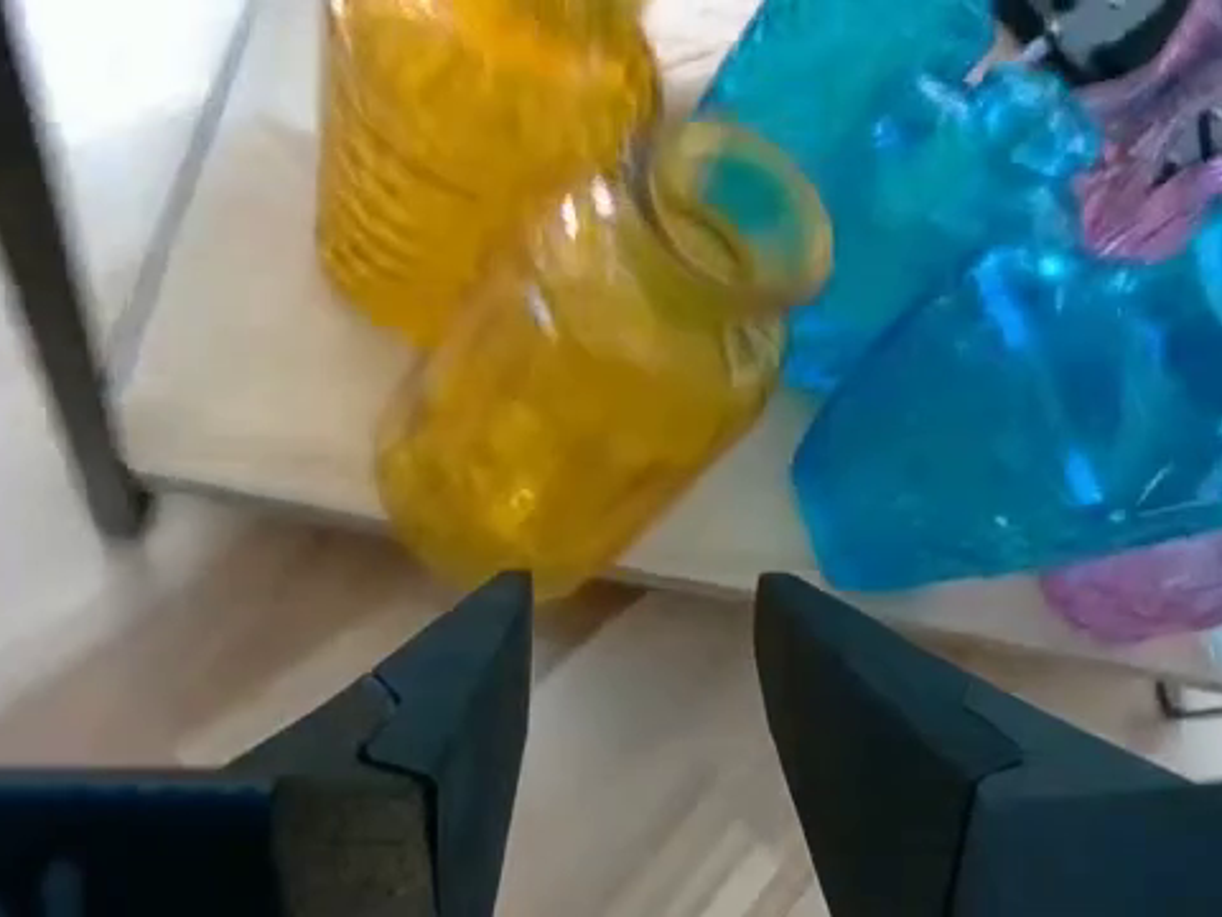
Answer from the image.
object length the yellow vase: 0.115 m
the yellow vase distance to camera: 0.150 m
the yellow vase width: 0.055 m
